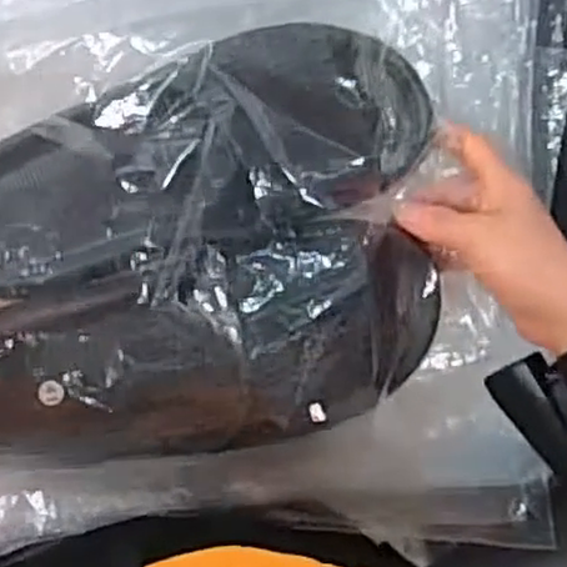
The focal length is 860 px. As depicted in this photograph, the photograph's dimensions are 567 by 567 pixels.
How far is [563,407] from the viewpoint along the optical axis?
451 millimetres

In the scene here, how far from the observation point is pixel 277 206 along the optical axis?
422 mm

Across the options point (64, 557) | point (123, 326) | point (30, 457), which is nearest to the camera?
point (123, 326)

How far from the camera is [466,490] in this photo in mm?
518

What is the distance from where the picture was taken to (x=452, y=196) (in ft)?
1.615

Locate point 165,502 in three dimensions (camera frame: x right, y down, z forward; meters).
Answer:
(-0.064, 0.119, 0.466)

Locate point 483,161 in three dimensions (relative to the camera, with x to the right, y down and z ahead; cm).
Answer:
(10.6, -6.5, 47.1)

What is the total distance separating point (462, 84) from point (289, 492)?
0.259 m

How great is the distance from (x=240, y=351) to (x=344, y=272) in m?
0.073

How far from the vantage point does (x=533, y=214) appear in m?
0.455

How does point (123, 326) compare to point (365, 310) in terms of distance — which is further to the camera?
point (365, 310)

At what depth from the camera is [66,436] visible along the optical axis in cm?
44.9

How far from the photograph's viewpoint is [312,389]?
43.4 centimetres

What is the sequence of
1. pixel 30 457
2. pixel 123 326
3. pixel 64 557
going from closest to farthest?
1. pixel 123 326
2. pixel 30 457
3. pixel 64 557

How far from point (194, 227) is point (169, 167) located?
35mm

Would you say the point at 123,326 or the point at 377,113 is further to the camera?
the point at 377,113

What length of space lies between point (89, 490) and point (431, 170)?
0.856 feet

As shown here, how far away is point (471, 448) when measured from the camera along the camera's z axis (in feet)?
1.688

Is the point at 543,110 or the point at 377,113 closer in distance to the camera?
the point at 377,113

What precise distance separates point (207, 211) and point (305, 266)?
5.7cm

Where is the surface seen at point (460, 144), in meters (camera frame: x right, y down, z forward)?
(0.097, -0.077, 0.485)

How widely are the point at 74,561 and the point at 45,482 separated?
0.288 ft

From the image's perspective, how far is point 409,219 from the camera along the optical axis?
18.70 inches
